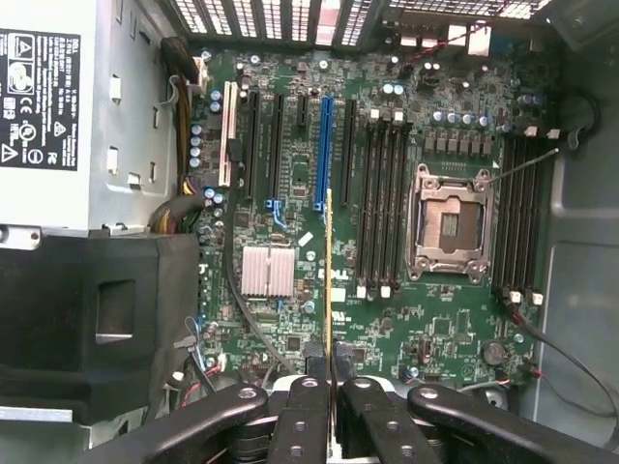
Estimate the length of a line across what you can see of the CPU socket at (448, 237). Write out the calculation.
Actual size ≈ 8.3 cm
Edge pixels: (446, 272), (452, 178)
Apparent size = √((452 - 446)² + (272 - 178)²) = 94 px
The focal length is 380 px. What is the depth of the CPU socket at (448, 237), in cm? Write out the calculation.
Depth = focal length · actual size / apparent size = 380 · 8.3 / 94 = 33.6 cm
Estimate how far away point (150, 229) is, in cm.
26.0
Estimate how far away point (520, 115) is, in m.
0.336
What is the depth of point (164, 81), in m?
0.279
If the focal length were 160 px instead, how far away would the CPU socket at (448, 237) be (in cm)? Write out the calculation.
Depth = focal length · actual size / apparent size = 160 · 8.3 / 94 = 14.1 cm
